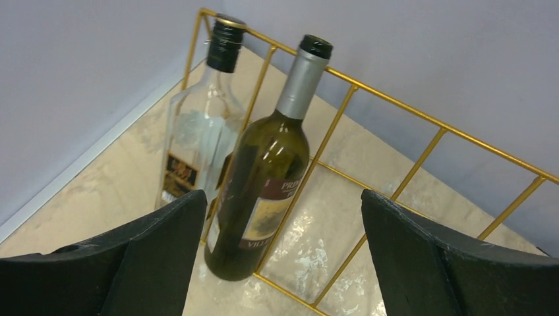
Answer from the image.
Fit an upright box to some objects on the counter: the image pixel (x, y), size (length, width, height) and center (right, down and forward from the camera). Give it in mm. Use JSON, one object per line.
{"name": "green wine bottle", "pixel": [269, 161], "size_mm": [208, 67, 236], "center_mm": [-17, 34, 311]}
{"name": "clear glass bottle", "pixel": [205, 119], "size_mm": [162, 67, 230], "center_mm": [-78, -12, 333]}

